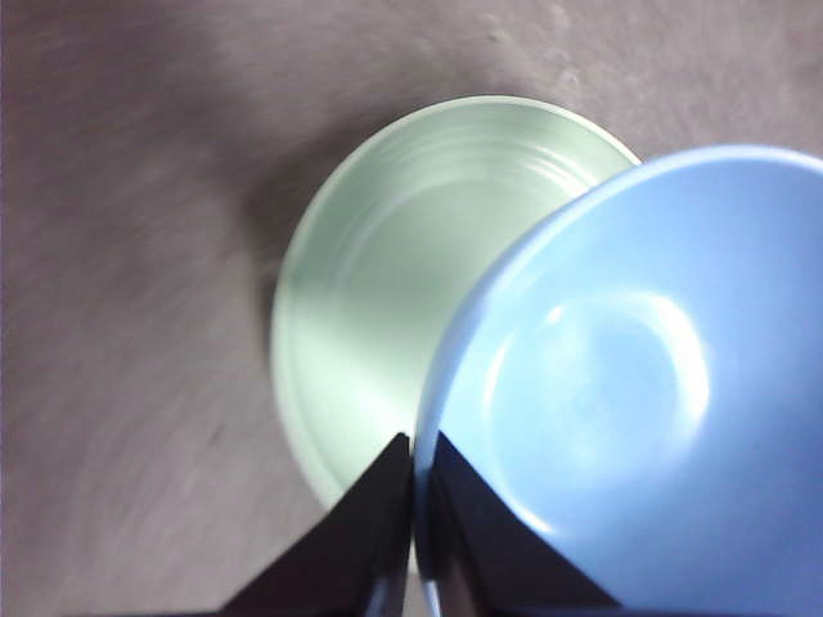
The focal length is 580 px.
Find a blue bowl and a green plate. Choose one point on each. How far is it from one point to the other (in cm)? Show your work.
Blue bowl: pixel (626, 373), depth: about 18.4 cm
Green plate: pixel (401, 230), depth: about 25.6 cm
Difference in the image plane: about 9.1 cm
Depth difference = 25.6 - 18.4 = 7.2 cm
Total distance = sqrt(difference in the image plane^2 + depth difference^2) = sqrt(9.1^2 + 7.2^2) = 11.6 cm
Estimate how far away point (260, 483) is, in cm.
23.9
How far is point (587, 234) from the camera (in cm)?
15.4
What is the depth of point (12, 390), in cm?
21.3
